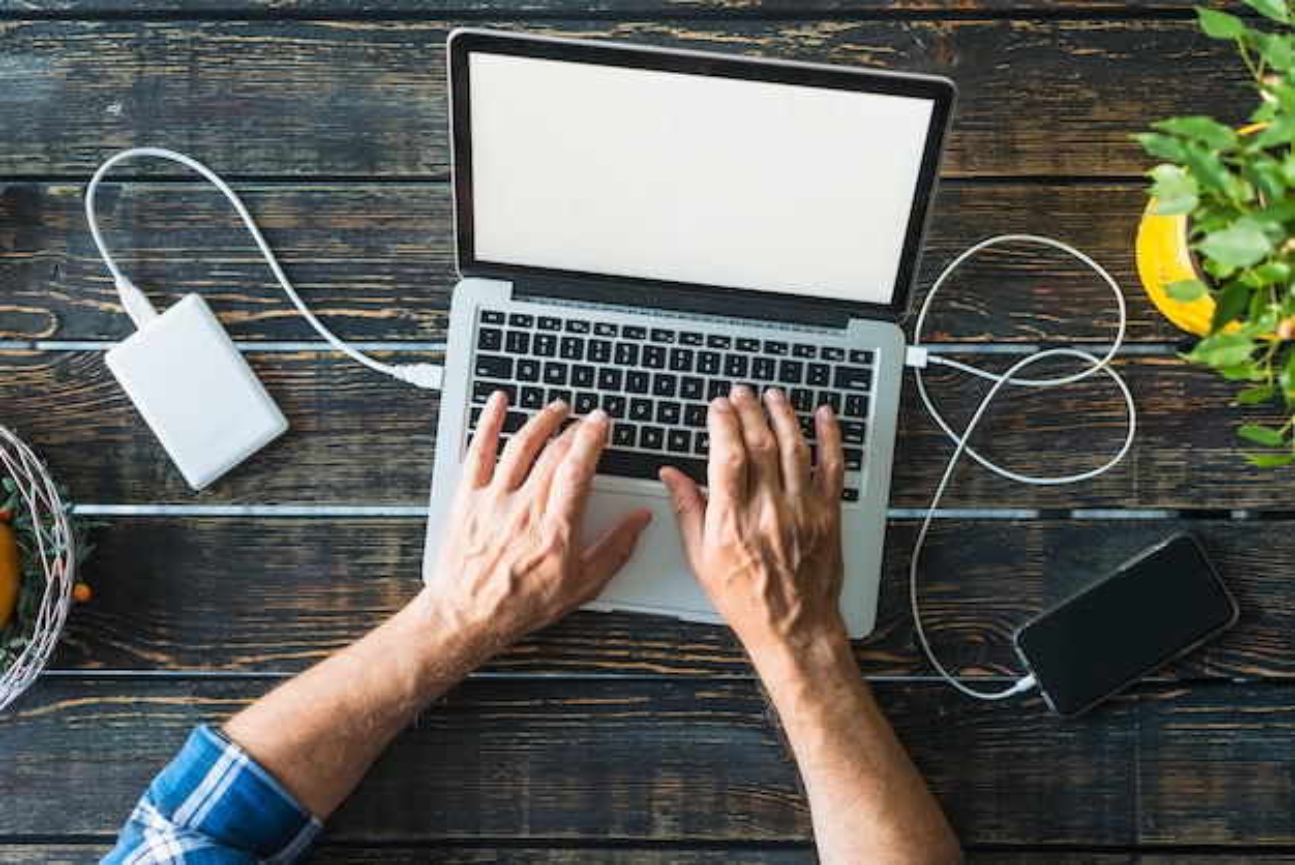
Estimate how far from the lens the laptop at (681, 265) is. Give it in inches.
about 46.9 in

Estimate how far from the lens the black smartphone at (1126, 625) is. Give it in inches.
about 48.3 in

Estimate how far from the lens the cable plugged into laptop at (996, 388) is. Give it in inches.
about 48.9 in

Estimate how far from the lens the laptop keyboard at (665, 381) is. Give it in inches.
about 47.6 in

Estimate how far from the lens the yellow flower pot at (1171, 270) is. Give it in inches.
about 46.2 in

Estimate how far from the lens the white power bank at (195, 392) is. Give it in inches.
about 48.7 in

